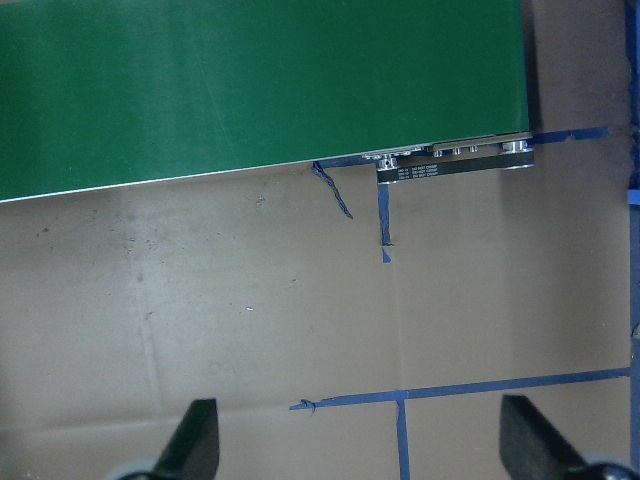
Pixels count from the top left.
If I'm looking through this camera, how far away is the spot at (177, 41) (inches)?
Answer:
13.9 in
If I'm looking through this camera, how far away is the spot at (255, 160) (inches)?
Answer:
14.3 in
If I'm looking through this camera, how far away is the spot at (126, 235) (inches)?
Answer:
17.5 in
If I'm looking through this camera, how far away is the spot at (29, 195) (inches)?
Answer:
14.5 in
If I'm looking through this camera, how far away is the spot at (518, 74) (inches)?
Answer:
14.0 in
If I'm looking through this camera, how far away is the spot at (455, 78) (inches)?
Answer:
14.0 in
